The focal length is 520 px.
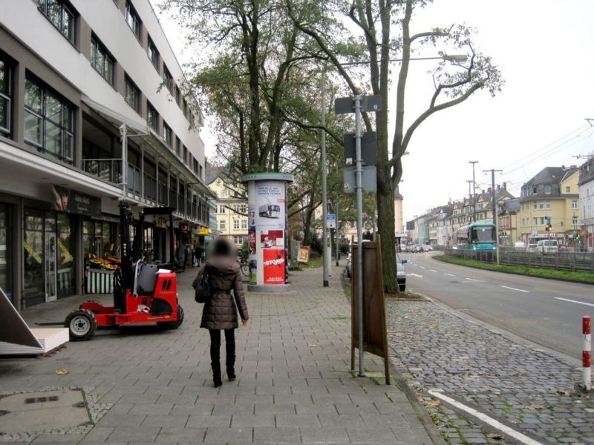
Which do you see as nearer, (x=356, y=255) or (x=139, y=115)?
(x=356, y=255)

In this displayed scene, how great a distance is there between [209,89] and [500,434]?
19.9m

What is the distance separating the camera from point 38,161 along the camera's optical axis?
1051 centimetres

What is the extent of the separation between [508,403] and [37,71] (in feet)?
40.8

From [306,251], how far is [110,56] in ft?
66.3

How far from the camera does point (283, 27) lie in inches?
829

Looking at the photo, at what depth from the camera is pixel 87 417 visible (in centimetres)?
461

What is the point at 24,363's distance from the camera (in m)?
6.76

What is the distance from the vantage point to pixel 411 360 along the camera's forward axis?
7098mm

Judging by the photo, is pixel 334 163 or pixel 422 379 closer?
pixel 422 379

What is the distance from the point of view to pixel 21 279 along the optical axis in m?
12.4

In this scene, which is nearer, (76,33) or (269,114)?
(76,33)

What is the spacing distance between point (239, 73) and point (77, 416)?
67.5 feet

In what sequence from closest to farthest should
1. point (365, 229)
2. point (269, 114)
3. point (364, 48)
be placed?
point (364, 48)
point (269, 114)
point (365, 229)

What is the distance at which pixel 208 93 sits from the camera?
2248 centimetres

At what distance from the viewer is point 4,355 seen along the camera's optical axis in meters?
6.30

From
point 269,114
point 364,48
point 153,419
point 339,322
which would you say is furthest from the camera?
point 269,114

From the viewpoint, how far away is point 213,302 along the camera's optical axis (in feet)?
18.9

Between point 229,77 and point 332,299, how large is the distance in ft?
34.3

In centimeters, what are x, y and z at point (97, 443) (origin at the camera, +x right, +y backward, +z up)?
(-154, -403, -170)

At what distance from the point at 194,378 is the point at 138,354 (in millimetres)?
1715

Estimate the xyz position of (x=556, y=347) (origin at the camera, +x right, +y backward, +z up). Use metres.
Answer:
(4.19, -8.45, -2.02)

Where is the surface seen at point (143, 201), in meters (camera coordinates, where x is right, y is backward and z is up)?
(-5.95, -20.30, 0.82)
